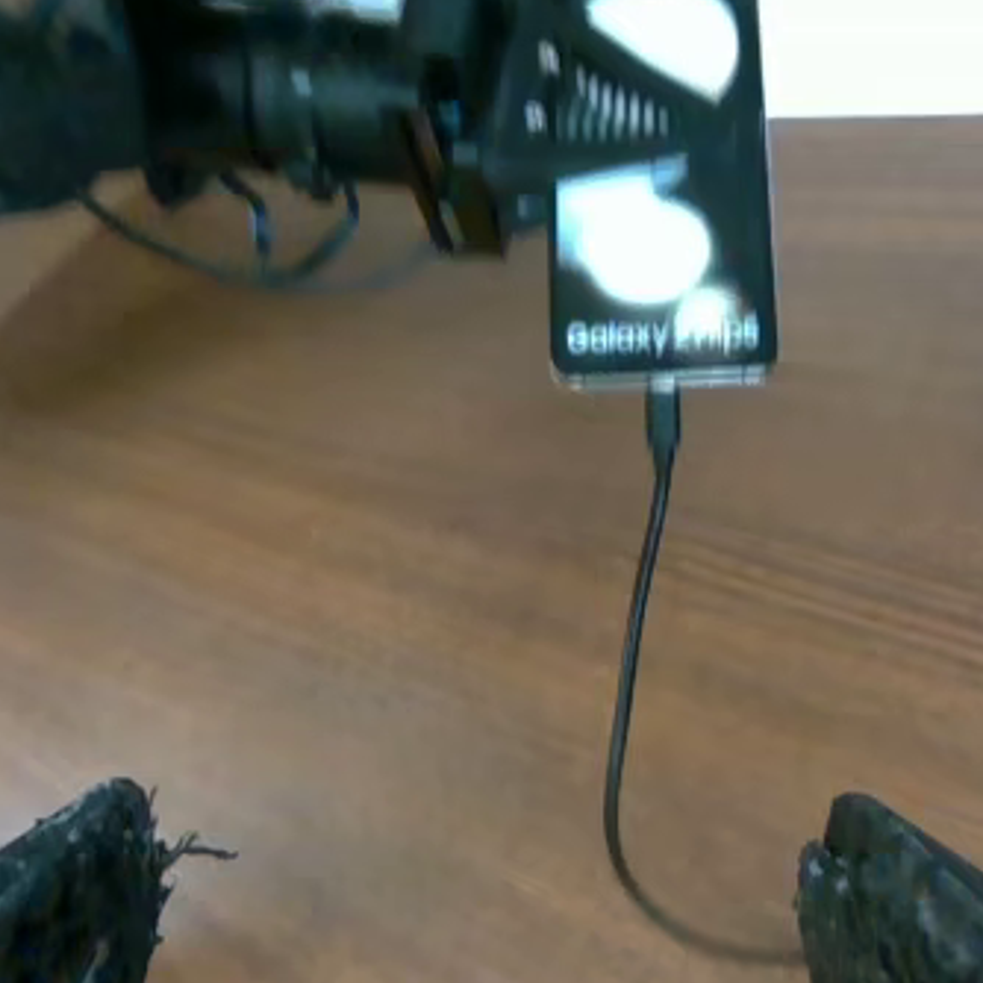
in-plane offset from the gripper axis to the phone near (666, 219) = 5.5cm right, 2.2cm up
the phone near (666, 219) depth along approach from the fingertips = 24.4cm
